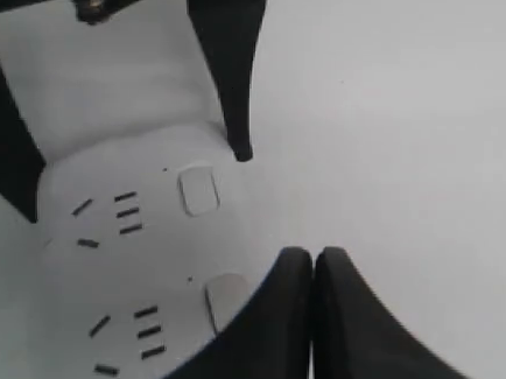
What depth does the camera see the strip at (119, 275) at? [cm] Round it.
19 centimetres
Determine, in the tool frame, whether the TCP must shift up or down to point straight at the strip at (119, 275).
down
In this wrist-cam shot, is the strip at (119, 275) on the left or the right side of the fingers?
left
